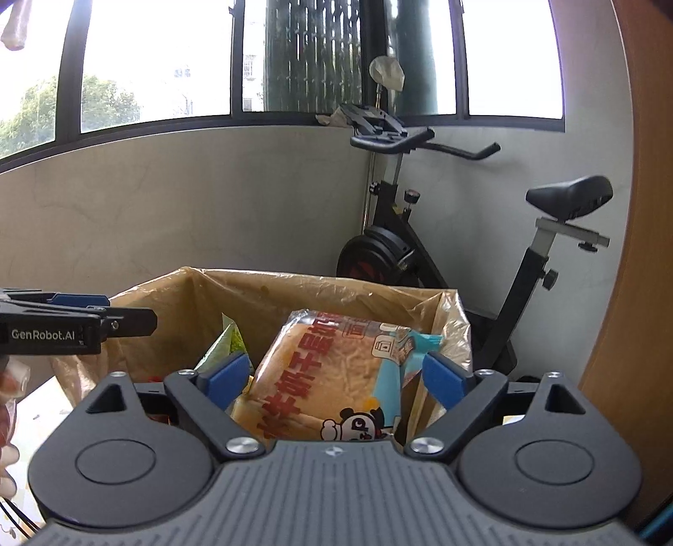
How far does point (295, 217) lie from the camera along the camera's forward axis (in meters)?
1.318

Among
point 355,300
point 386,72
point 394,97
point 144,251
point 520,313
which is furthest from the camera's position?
point 394,97

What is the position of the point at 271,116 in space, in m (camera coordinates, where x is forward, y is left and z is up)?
(1.224, 0.288, 0.710)

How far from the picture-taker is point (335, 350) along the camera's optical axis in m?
0.128

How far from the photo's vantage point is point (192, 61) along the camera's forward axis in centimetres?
98.2

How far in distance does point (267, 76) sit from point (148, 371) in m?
1.432

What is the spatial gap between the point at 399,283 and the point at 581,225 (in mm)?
642

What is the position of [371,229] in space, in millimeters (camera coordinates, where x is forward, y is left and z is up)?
(1172, -130, 186)

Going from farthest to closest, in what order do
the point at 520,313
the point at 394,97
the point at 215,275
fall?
the point at 394,97
the point at 520,313
the point at 215,275

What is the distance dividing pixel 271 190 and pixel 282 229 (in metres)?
0.172

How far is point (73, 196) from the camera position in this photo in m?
0.776

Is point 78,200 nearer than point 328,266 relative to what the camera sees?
Yes

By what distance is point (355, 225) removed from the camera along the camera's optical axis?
4.923 ft

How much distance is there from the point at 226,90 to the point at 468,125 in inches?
40.25

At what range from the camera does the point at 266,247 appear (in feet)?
4.192

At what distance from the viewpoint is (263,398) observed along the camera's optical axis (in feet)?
0.386

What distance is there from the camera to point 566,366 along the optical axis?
845 mm

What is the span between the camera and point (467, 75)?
3.500ft

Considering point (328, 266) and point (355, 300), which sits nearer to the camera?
point (355, 300)

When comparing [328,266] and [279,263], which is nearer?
[279,263]

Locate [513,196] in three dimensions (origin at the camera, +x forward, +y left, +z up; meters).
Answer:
(0.924, -0.599, 0.283)

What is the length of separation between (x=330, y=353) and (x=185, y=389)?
0.208ft

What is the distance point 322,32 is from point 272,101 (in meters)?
0.548
